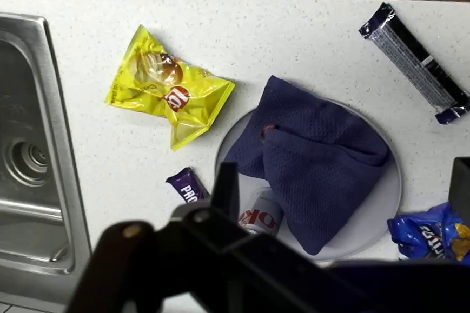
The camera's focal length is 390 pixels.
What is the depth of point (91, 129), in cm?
61.4
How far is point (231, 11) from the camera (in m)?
0.502
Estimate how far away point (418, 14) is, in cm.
45.9
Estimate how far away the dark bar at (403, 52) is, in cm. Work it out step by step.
True span ≈ 16.1 cm
Opposite edges: (372, 16), (459, 116)
Apparent span = √((459 - 372)² + (116 - 16)²) = 133 px
Depth = focal length · true span / apparent span = 390 · 16.1 / 133 = 47.2 cm
